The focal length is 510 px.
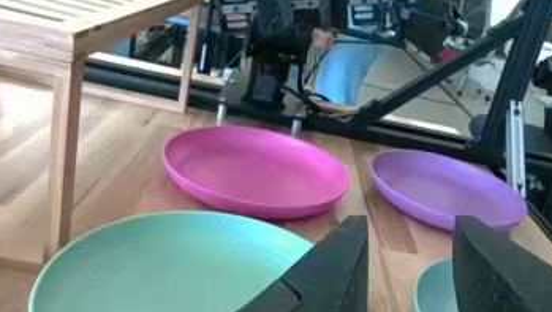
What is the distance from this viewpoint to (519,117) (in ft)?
2.378

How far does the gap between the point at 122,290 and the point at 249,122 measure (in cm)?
41.1

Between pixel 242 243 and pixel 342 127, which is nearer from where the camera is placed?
pixel 242 243

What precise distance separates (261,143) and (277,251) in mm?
245

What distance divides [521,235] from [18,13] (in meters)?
0.521

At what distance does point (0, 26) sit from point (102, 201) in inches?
7.87

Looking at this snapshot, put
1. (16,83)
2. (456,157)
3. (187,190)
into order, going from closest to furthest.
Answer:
1. (187,190)
2. (16,83)
3. (456,157)

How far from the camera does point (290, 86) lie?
0.770 meters

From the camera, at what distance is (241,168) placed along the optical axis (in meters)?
0.599

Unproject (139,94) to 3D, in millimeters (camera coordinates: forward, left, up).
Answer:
(766, 187, 87)

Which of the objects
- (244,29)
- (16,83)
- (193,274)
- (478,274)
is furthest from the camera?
(16,83)

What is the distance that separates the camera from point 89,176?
0.523 metres

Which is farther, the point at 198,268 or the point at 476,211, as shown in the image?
the point at 476,211

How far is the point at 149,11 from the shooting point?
458 mm

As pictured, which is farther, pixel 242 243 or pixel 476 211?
pixel 476 211

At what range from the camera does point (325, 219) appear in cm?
52.0

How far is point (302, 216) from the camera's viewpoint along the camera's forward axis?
1.650 ft

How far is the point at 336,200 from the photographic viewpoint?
52.9 cm

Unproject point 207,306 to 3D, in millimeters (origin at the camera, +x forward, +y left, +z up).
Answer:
(375, 46, -105)

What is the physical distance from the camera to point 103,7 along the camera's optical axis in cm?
41.2

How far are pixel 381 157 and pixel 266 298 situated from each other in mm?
599

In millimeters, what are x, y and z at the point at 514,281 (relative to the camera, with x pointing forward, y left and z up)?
(70, -35, -18)

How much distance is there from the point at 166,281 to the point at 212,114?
39.0cm
